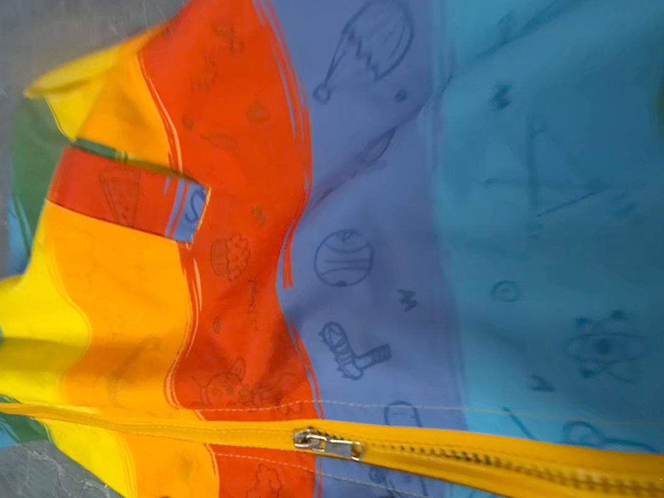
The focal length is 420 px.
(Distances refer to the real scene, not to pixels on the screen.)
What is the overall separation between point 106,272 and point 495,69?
0.164 m

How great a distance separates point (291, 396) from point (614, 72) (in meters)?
0.129

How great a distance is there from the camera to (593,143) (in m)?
0.119

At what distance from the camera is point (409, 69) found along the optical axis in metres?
0.142

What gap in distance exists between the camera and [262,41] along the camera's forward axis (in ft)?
0.519

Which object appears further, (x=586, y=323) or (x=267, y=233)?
(x=267, y=233)

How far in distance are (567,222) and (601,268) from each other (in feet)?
0.045

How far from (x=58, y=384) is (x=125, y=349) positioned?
36mm

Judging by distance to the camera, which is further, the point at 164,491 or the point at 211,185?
the point at 164,491

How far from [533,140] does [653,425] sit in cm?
7.6

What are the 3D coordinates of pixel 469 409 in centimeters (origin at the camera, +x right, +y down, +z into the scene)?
(4.0, 4.6, 12.9)

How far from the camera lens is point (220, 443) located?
0.589 feet

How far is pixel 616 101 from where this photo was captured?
11.8 centimetres

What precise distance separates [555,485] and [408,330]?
0.189ft

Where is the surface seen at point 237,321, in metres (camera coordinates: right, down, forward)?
(-0.039, 0.028, 0.165)

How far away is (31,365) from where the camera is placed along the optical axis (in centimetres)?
18.2

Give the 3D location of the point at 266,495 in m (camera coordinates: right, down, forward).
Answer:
(-0.029, 0.101, 0.172)

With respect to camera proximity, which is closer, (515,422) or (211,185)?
(515,422)

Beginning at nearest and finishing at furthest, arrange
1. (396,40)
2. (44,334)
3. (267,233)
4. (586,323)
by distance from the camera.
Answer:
(586,323)
(396,40)
(267,233)
(44,334)

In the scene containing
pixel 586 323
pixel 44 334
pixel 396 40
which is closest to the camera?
pixel 586 323

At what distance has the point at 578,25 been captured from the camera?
4.75 inches

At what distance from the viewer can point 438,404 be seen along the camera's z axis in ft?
0.434

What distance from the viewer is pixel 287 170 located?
162mm
